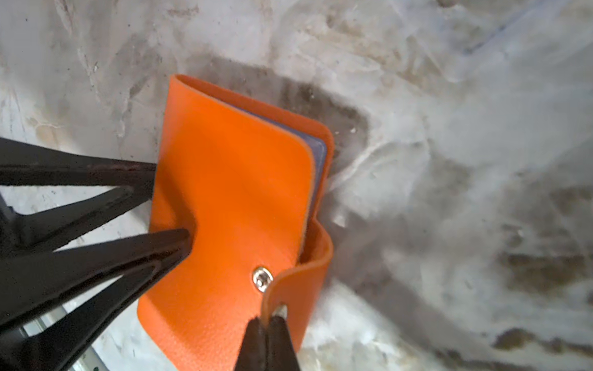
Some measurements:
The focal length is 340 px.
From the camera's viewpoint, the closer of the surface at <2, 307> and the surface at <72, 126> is the surface at <2, 307>.
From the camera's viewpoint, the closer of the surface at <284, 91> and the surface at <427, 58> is the surface at <427, 58>.
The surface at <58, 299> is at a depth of 10 cm.
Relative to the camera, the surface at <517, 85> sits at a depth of 9 cm.
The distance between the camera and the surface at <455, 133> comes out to 10 cm.
